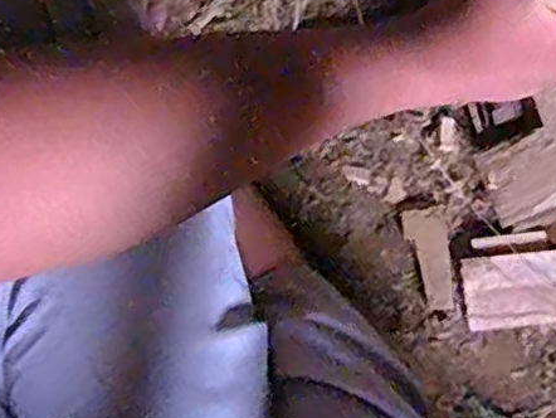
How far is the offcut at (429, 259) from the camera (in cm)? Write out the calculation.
Edge pixels: (421, 208), (444, 313)
Real span ≈ 8.4 cm
Span in pixels = √((444 - 421)² + (313 - 208)²) = 107 px
Focal length ≈ 760 px
Distance = focal length · real span / span in pixels = 760 · 8.4 / 107 = 59.7 cm
